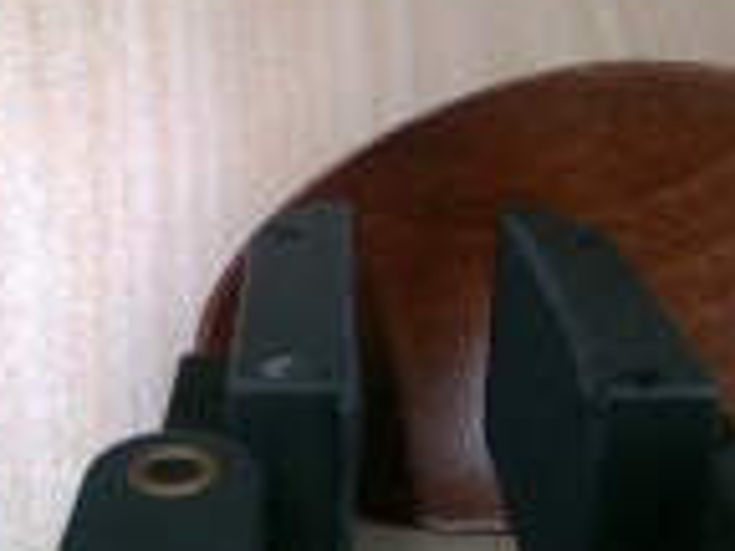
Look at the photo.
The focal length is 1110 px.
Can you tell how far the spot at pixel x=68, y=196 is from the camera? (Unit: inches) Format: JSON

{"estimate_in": 4.9}

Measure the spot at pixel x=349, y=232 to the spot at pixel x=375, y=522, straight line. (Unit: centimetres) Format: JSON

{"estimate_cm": 2.5}

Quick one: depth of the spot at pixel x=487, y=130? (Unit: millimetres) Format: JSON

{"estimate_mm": 103}

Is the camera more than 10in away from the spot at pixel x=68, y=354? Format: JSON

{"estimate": false}

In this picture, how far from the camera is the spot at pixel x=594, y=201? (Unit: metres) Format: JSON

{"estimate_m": 0.099}

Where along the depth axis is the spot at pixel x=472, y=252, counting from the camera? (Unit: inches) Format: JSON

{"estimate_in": 3.9}

